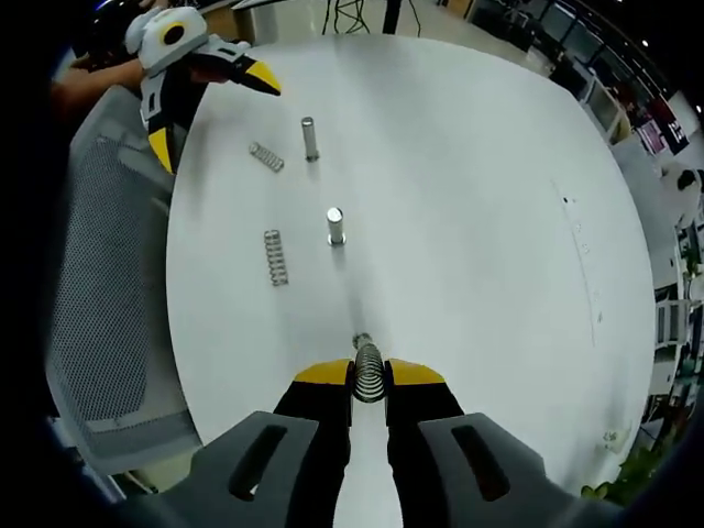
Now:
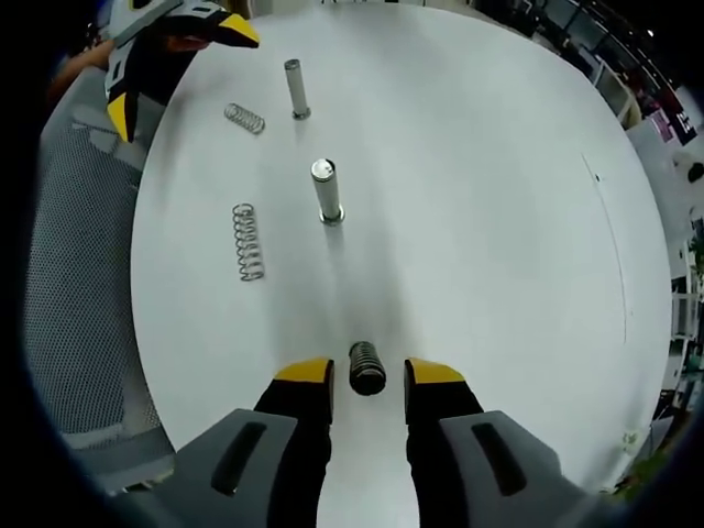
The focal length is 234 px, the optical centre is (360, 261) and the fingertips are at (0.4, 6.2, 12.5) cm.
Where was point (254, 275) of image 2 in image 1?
[281, 281]
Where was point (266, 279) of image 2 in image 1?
[288, 287]
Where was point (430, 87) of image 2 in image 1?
[417, 127]
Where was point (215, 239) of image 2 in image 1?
[241, 257]
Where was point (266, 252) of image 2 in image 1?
[289, 267]
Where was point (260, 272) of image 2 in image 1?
[284, 279]
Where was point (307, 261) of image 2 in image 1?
[317, 275]
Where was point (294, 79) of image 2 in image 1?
[308, 133]
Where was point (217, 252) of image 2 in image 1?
[243, 267]
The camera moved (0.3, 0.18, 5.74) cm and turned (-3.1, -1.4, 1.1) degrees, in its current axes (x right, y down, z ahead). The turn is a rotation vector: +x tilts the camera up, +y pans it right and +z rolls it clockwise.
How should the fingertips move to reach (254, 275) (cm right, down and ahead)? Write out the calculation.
In image 1: (281, 281)
Lens distortion: too large to triangulate
Estimated depth ≈ 14.6 cm
Right of the camera ≈ -7.2 cm
Down from the camera ≈ 0.9 cm
Offset = (right, down, depth) - fingertips = (-7.2, 0.9, 14.6) - (0.4, 6.2, 12.5) = (-7.6, -5.3, 2.1) cm
Between the fingers? no
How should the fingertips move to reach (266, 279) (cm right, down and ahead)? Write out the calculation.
In image 1: (288, 287)
Lens distortion: small
Corrected for the turn = (288, 287) rotated by (3.1, 1.4, -1.1) degrees = (295, 275)
Parallax in x = 295 - 266 = 29 px
Pixels from centre = 295 - 360 = -65 px
Depth = (focal length · move right - pixels from centre · move ahead) / parallax = (234 · 0.3 - (-65) · 5.74) / 29 = (70.2 - (-373.1)) / 29 = 443.3 / 29 = 15.3 cm
Right of the camera ≈ -6.5 cm
Down from the camera ≈ 1.3 cm
Offset = (right, down, depth) - fingertips = (-6.5, 1.3, 15.3) - (0.4, 6.2, 12.5) = (-6.9, -4.9, 2.8) cm
Between the fingers? no
